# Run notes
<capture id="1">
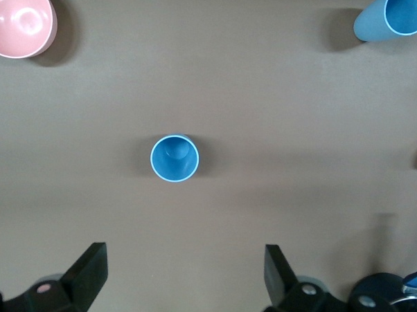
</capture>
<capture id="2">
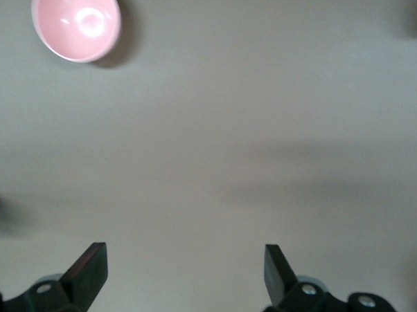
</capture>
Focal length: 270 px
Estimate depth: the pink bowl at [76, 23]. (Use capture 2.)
45.0 cm from the camera.

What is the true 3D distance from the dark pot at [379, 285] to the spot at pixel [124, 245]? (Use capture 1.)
Estimated: 57.4 cm.

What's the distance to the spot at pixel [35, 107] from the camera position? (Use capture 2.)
Looks like 50.1 cm.

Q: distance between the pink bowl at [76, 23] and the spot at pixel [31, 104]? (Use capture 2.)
Around 17.9 cm, point to point.

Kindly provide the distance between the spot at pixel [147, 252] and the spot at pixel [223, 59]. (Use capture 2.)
roughly 42.1 cm

